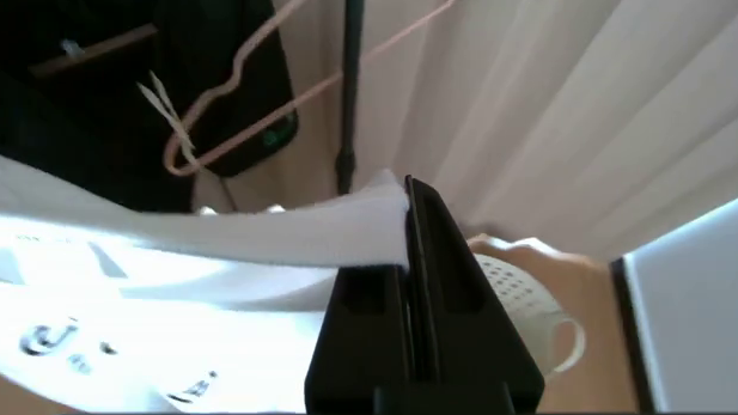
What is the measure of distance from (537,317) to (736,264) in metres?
0.523

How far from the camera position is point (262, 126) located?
76.2 cm

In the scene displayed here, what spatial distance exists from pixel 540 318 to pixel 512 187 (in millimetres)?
385

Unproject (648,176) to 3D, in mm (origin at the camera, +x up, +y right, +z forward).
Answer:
(79, 712, 982)

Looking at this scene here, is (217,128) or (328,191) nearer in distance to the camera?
(217,128)

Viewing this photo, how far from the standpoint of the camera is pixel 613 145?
88.9cm

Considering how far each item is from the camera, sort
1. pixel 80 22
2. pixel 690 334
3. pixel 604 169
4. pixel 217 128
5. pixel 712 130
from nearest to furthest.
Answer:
pixel 80 22
pixel 217 128
pixel 712 130
pixel 604 169
pixel 690 334

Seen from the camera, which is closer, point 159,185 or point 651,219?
point 159,185

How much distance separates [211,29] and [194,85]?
87 millimetres

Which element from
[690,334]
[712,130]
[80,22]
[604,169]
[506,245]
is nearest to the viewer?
[80,22]

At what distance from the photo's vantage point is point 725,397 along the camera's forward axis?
3.291ft

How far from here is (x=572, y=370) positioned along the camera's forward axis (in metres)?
1.307

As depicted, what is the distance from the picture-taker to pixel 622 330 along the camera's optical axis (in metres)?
1.399

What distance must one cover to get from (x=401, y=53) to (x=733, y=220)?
1.028 metres

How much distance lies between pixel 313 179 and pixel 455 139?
46.4 centimetres

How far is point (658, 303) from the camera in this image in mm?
1258

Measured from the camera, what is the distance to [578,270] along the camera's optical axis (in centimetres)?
150.2

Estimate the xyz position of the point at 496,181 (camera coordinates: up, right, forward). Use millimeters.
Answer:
(73, 354, 1079)

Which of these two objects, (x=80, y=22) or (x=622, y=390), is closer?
(x=80, y=22)

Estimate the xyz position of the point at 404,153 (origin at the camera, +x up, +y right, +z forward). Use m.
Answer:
(0.142, 0.095, 1.030)

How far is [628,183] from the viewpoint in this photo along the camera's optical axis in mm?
1019

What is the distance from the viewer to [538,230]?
4.319 ft

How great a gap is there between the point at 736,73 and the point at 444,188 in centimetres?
65.2
